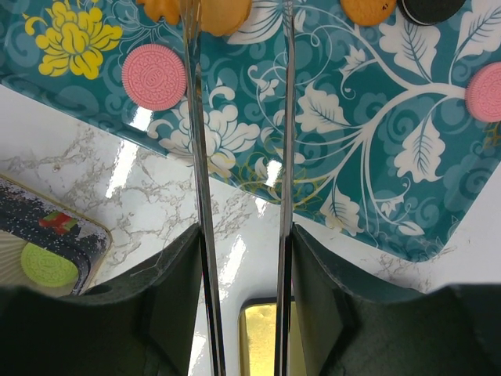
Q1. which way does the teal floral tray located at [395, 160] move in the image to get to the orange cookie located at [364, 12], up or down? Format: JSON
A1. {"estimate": "up"}

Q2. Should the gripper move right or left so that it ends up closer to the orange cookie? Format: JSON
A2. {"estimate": "right"}

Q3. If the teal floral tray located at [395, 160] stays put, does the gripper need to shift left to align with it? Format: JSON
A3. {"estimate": false}

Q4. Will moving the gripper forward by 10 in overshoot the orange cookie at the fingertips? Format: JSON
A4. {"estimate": true}

